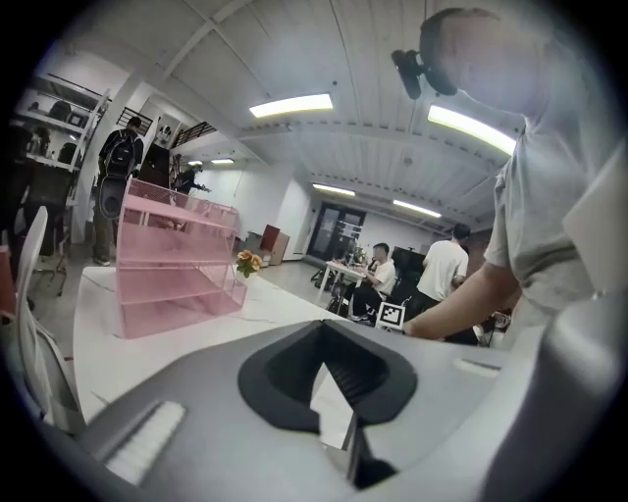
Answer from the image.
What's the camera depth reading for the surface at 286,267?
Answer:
14.3 ft.
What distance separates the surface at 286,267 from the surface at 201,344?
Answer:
13.8 ft.
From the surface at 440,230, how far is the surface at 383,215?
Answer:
6.6 ft.
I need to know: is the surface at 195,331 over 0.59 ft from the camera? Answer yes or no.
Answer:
Yes.
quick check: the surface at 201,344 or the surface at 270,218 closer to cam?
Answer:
The surface at 201,344.
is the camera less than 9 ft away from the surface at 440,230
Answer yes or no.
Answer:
No.
